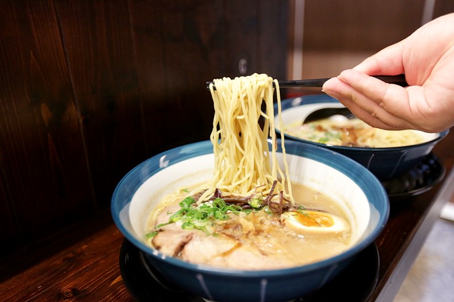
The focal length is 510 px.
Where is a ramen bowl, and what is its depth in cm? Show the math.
Pixel: (361, 155)
Edge pixels: (274, 106), (419, 162)
Size in the image = √((419 - 274)² + (162 - 106)²) = 155 px
Real size ≈ 15.2 cm
Depth = focal length · real size / size in the image = 510 · 15.2 / 155 = 50.0 cm
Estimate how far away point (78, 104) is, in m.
0.478
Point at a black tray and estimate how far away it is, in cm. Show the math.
Pixel: (167, 291)
Edge pixels: (123, 280), (375, 280)
Size in the image = 375 - 123 = 252 px
Real size ≈ 19.0 cm
Depth = focal length · real size / size in the image = 510 · 19.0 / 252 = 38.5 cm
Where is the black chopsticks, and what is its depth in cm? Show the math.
Pixel: (320, 82)
Edge pixels: (206, 85), (404, 79)
Size in the image = √((404 - 206)² + (85 - 79)²) = 198 px
Real size ≈ 17.6 cm
Depth = focal length · real size / size in the image = 510 · 17.6 / 198 = 45.3 cm
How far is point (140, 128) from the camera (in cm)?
54.8
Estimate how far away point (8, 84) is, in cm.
42.4
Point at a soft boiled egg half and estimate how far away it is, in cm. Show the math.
Pixel: (314, 222)
Edge pixels: (280, 219), (349, 226)
Size in the image = √((349 - 280)² + (226 - 219)²) = 69 px
Real size ≈ 5.8 cm
Depth = focal length · real size / size in the image = 510 · 5.8 / 69 = 42.9 cm
